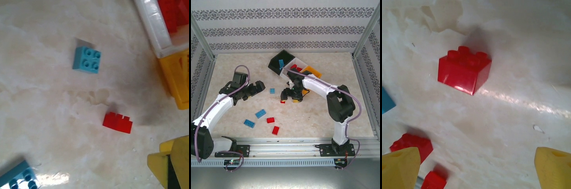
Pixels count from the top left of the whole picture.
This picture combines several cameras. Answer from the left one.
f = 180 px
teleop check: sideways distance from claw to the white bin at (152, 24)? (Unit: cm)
Right 11.6 cm.
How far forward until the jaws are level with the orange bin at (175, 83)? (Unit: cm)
Approximately 23.0 cm.
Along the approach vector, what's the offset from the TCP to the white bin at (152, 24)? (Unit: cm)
Approximately 23.7 cm.
